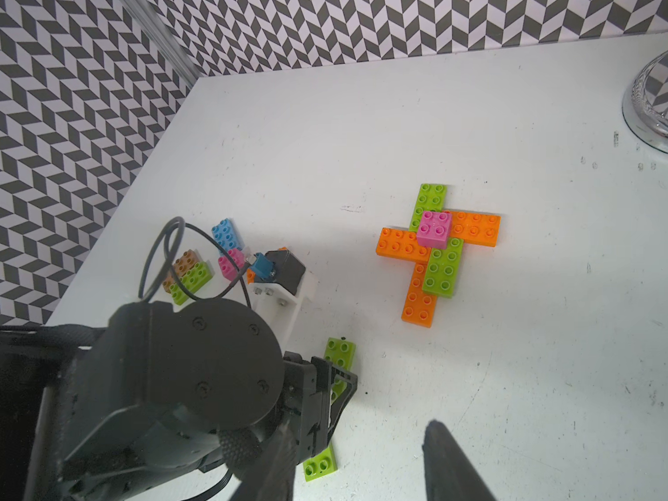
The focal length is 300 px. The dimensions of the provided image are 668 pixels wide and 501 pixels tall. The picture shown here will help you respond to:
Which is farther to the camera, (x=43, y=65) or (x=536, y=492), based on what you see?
(x=43, y=65)

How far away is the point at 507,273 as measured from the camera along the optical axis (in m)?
0.30

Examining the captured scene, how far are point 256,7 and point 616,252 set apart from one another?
63.8 centimetres

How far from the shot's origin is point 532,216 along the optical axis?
0.32 meters

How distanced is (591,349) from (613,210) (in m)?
0.13

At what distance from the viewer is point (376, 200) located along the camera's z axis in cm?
38.5

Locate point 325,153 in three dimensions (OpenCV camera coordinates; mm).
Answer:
(-13, -134, 449)

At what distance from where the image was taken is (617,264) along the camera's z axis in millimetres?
277

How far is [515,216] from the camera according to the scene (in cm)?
32.3

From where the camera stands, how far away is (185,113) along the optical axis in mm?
655

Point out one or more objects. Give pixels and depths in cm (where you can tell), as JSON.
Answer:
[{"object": "blue brick", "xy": [226, 234], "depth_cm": 43.5}, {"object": "pink brick", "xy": [230, 261]}, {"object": "brown brick", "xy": [184, 261]}, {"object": "pink square", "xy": [435, 228], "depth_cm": 32.3}]

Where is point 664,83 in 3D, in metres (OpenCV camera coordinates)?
(0.328, -0.156, 0.311)

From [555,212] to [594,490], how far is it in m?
0.22

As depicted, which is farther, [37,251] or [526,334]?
[37,251]

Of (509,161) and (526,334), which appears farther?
(509,161)

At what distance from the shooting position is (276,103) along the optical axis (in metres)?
0.56

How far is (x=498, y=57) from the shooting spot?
0.42 metres

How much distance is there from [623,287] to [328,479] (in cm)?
31.1
